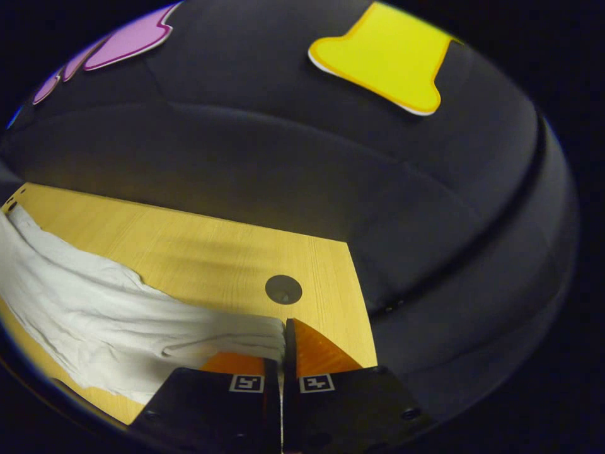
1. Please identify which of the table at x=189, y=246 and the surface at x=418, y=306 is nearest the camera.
table at x=189, y=246
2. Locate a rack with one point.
Not in the image.
